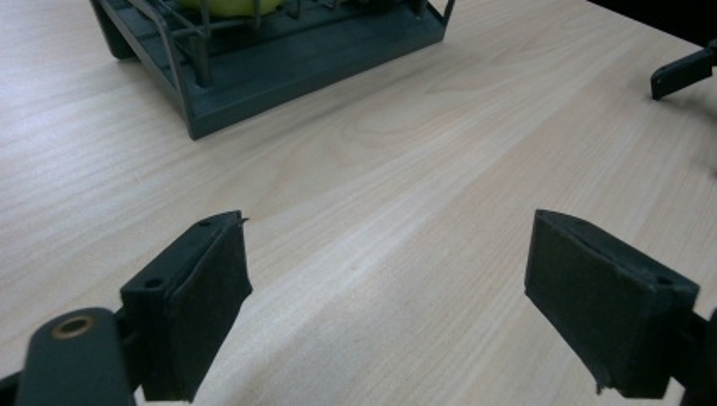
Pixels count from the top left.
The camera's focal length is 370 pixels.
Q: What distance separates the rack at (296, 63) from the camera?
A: I'd estimate 223 millimeters.
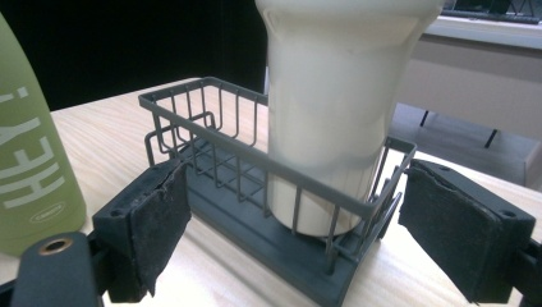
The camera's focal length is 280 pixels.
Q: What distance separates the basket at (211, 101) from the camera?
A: I'd estimate 530 millimeters.
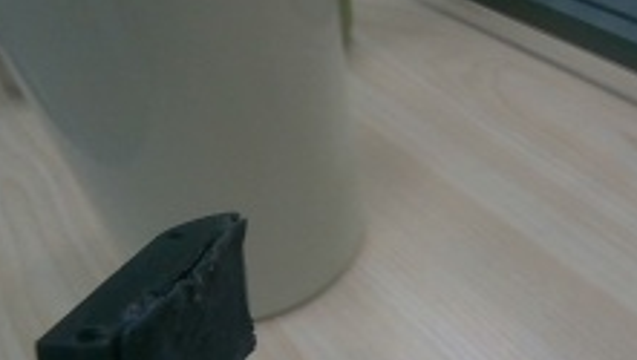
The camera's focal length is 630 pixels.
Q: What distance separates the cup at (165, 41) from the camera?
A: I'd estimate 133 millimeters.
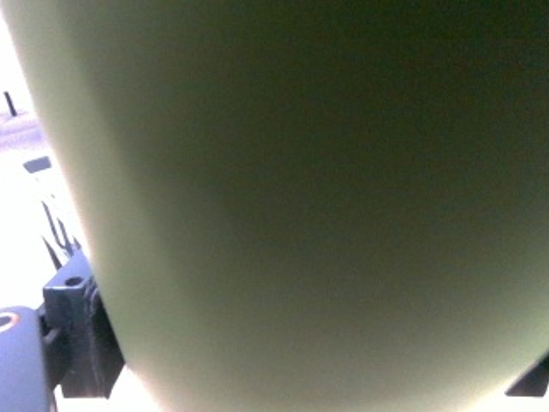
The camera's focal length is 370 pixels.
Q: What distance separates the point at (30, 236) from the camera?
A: I'd estimate 313 millimeters.
